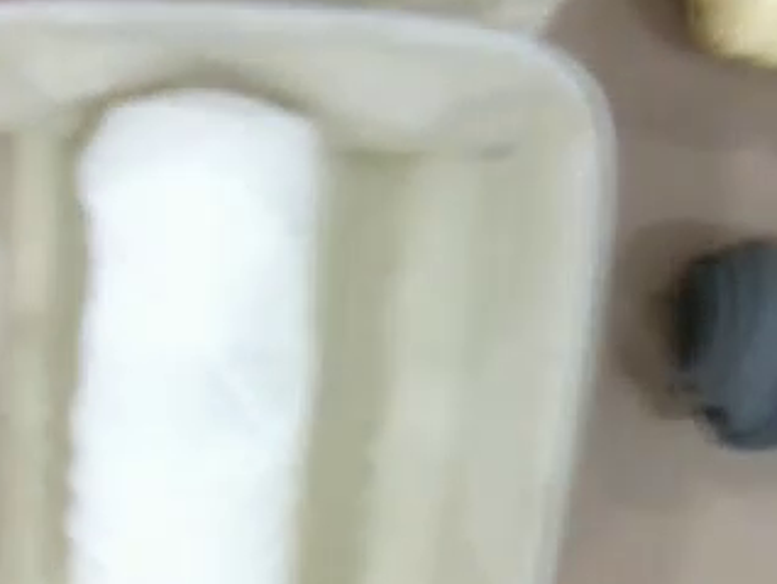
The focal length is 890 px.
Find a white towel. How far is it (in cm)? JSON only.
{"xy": [194, 384], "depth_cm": 28.8}
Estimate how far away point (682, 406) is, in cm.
38.2
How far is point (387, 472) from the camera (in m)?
0.374
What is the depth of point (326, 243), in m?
0.356
